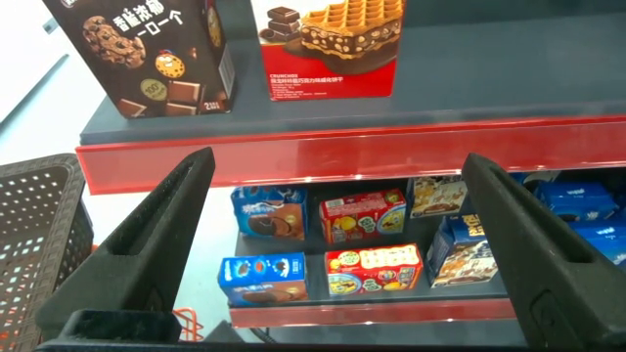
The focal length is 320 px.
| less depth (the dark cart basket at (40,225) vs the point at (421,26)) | point at (421,26) |
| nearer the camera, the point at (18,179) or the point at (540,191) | point at (18,179) |
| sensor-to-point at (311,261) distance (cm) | 51 |
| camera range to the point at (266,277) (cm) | 43 |
